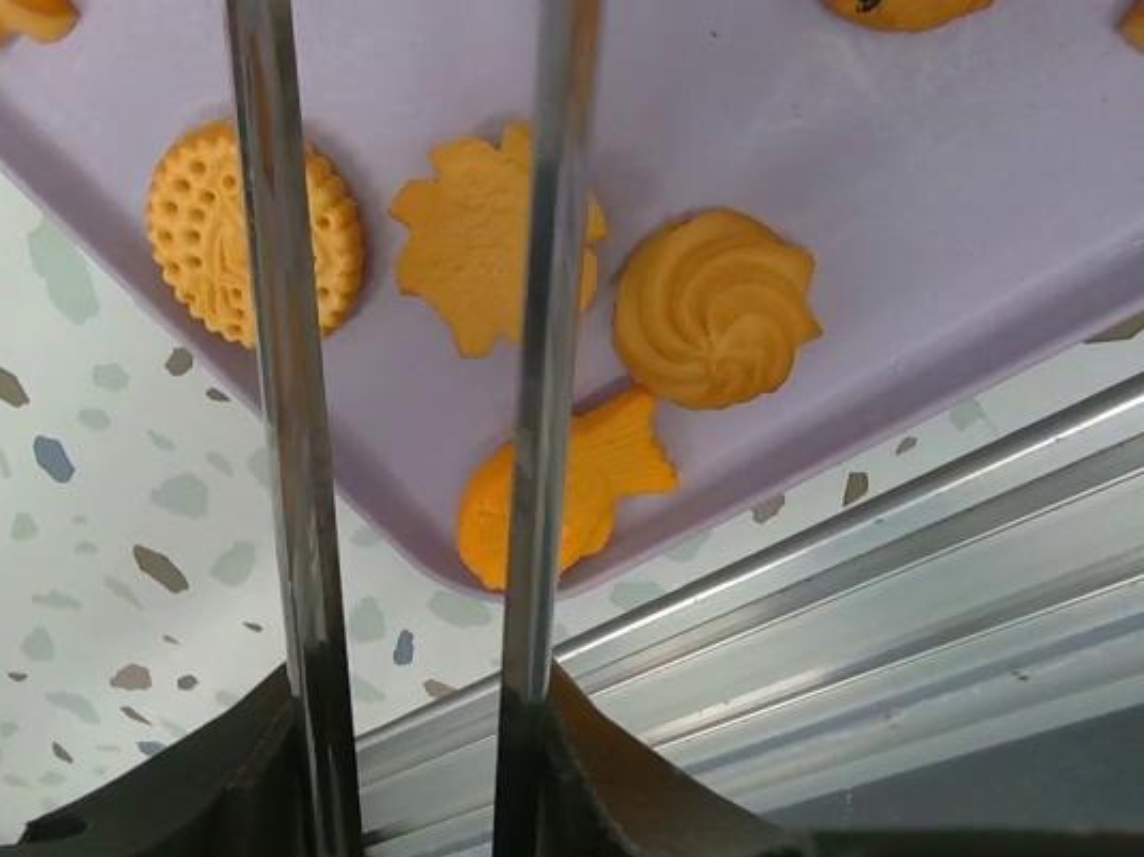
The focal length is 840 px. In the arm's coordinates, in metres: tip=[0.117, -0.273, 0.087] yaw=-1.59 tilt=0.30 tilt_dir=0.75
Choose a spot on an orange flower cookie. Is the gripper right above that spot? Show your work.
Orange flower cookie: pixel (713, 321)
Where the gripper would land: (489, 478)
Error right in the image ≈ 0.043 m
Error up in the image ≈ 0.043 m
Image right, in the arm's axes = (cos(yaw), sin(yaw)) = (cos(-1.59), sin(-1.59)) = (-0.019, -1.000)
Image up, in the arm's axes = (-sin(yaw), cos(yaw)) = (1.000, -0.019)
Move = error right · image right + error up · image up = 0.043 · (-0.019, -1.000) + 0.043 · (1.000, -0.019) = (0.042, -0.044) m
Target = tip + move = (0.117, -0.273) + (0.042, -0.044) = (0.159, -0.317) m
Distance to move = √(0.042² + (-0.044)²) = 0.061 m
Lined up (within 0.02 m)? 0.061 ≥ 0.02, so no
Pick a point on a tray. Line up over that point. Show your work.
Tray: pixel (956, 169)
Where the gripper would land: (489, 478)
Error right in the image ≈ 0.083 m
Error up in the image ≈ 0.072 m
Image right, in the arm's axes = (cos(yaw), sin(yaw)) = (cos(-1.59), sin(-1.59)) = (-0.019, -1.000)
Image up, in the arm's axes = (-sin(yaw), cos(yaw)) = (1.000, -0.019)
Move = error right · image right + error up · image up = 0.083 · (-0.019, -1.000) + 0.072 · (1.000, -0.019) = (0.070, -0.084) m
Target = tip + move = (0.117, -0.273) + (0.070, -0.084) = (0.187, -0.357) m
Distance to move = √(0.070² + (-0.084)²) = 0.109 m
Already lined up (within 0.02 m)? 0.109 ≥ 0.02, so no
